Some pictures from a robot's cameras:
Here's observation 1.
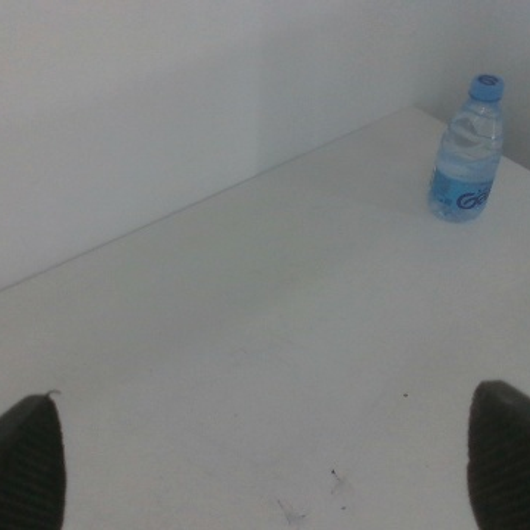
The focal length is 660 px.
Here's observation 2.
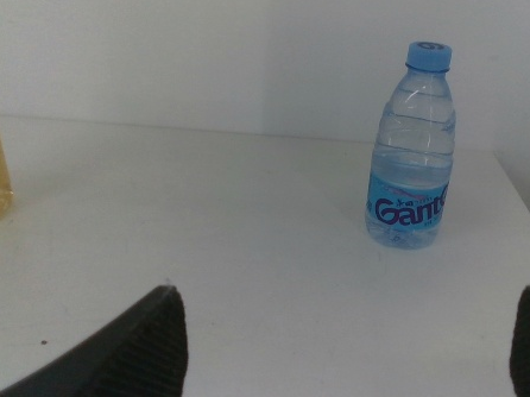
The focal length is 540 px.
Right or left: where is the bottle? right
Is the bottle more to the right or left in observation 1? right
